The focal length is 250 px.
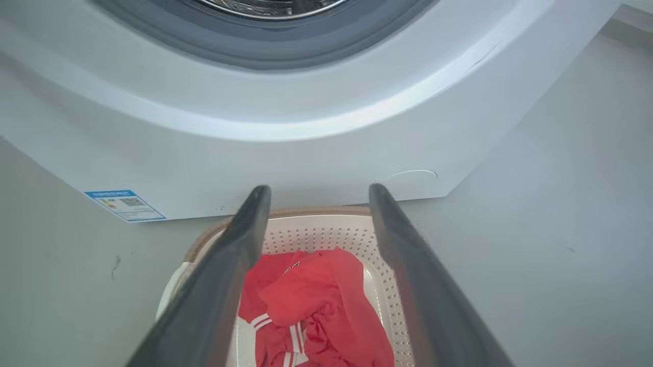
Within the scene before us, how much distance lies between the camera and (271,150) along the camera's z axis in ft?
1.038

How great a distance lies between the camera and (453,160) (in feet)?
1.260

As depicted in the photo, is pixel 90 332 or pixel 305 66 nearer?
pixel 305 66

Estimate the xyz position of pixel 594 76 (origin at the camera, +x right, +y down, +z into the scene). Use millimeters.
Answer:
(966, -361, 841)

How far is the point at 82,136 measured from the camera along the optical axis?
0.854ft

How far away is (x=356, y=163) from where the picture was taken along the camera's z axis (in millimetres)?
361

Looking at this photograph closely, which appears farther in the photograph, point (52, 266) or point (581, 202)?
point (581, 202)

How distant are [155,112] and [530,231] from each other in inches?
26.36

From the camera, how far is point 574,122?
0.702 m

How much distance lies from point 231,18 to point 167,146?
0.157 m

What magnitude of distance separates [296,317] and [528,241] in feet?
1.566

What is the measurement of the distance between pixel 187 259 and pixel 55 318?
32.9 cm

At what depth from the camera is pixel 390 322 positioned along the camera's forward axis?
38.9cm

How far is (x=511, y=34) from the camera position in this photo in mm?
219

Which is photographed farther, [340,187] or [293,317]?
[340,187]

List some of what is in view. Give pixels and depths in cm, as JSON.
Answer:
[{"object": "machine", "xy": [306, 127], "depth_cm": 30.5}, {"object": "clothes", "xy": [316, 295], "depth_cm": 32.2}, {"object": "basket", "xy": [316, 234], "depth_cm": 38.5}]

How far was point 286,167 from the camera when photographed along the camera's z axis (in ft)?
1.152

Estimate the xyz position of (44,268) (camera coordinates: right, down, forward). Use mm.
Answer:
(-506, 167, 426)
